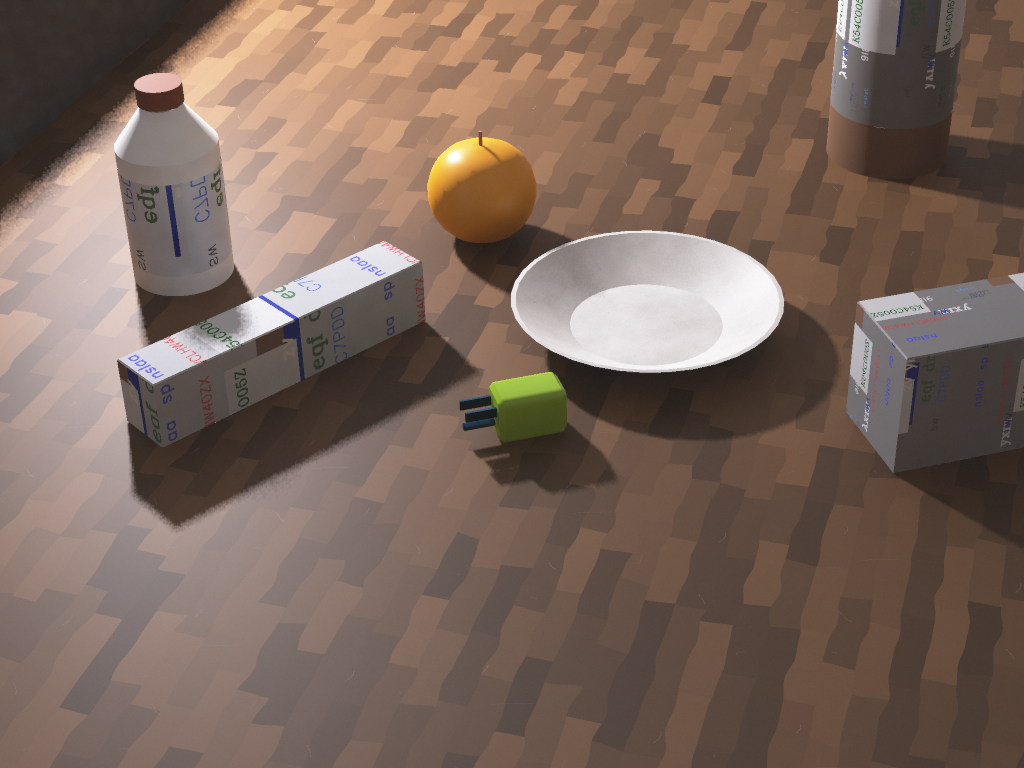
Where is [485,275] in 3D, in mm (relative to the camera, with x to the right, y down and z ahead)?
(-18, -72, 1215)

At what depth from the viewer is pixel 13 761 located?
85.3 centimetres

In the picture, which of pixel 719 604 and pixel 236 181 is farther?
pixel 236 181

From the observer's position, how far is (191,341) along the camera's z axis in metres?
1.07

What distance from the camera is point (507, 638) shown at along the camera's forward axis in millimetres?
917

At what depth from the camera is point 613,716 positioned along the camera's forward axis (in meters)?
0.87

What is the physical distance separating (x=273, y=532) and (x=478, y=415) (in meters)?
0.14

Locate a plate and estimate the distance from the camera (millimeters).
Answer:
(647, 301), 1175 millimeters

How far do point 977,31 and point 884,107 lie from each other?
0.30m

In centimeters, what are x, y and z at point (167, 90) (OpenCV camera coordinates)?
(-21.6, -18.4, 114.2)

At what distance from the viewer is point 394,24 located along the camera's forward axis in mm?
1571

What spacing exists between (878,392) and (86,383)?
18.75 inches

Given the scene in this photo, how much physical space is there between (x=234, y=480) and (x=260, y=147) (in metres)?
0.42

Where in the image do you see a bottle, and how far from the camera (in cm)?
(173,193), 115.9 cm

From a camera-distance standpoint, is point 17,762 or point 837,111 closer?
point 17,762

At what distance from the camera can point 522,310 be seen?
3.729 ft

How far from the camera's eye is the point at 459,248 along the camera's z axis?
124.6cm

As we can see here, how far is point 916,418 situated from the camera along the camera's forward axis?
1.00 m
